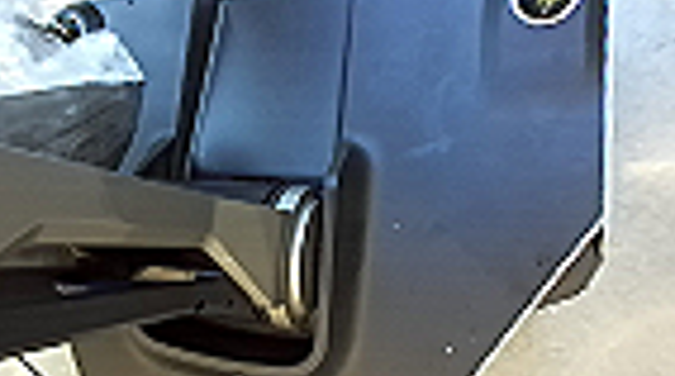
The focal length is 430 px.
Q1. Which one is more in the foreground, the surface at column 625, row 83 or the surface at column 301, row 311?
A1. the surface at column 301, row 311

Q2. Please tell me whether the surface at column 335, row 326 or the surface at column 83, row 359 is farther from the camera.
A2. the surface at column 83, row 359

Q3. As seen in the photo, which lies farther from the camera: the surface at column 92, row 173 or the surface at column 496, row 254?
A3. the surface at column 496, row 254

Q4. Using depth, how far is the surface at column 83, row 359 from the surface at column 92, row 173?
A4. 414 mm

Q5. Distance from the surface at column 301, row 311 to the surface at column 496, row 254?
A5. 175 mm

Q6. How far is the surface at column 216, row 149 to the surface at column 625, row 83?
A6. 558 mm

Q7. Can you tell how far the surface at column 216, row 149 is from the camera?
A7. 499 mm

